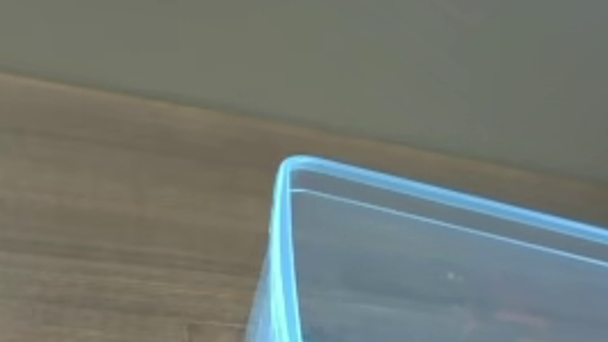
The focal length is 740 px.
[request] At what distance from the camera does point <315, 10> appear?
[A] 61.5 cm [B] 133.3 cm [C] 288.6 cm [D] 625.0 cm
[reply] A
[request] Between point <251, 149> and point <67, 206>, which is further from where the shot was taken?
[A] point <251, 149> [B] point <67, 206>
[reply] A
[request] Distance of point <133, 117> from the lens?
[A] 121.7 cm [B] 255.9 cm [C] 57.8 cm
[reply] C
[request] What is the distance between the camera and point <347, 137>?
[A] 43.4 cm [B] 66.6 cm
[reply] B
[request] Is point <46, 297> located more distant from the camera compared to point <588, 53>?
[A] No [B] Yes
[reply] A
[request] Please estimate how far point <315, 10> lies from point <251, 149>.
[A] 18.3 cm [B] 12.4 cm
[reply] B
